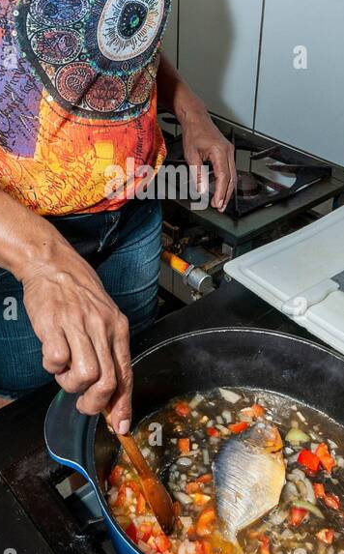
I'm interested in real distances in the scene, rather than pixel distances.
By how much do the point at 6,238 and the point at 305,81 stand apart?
0.96 m

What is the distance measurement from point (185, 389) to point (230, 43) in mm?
1046

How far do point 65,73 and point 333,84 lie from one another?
720 millimetres

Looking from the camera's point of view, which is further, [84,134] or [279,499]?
[84,134]

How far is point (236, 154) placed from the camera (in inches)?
61.1

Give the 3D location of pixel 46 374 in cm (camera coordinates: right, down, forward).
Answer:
(-21, 16, 108)

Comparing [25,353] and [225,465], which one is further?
[25,353]

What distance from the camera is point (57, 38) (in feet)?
2.76

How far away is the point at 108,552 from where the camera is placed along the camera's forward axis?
68cm

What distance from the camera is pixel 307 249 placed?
1080 mm

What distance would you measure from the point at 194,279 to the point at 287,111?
558 millimetres

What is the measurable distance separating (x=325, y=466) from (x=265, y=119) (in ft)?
3.34

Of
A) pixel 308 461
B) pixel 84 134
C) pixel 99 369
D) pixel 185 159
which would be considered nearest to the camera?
pixel 99 369

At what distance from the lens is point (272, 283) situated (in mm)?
989

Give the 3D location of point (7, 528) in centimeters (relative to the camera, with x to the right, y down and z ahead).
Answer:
(-17, 25, 68)

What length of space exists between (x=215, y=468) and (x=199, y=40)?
1237 millimetres

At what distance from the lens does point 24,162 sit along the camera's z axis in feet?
2.97

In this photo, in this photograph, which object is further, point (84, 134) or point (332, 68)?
point (332, 68)

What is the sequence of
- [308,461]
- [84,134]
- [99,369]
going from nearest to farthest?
[99,369] < [308,461] < [84,134]

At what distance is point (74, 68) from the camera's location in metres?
0.88

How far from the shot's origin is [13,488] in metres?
0.71

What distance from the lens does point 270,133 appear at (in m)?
1.59

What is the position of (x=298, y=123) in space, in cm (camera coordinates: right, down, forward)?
(29, -36, 150)
